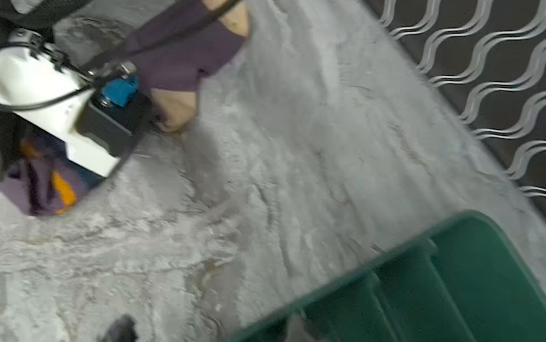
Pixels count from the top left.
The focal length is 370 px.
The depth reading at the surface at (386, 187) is 16.0 inches.
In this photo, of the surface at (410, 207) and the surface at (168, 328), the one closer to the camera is the surface at (168, 328).
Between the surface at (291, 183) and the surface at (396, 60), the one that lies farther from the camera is the surface at (396, 60).
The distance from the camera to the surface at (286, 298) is 12.5 inches.
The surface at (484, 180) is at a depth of 18.6 inches.
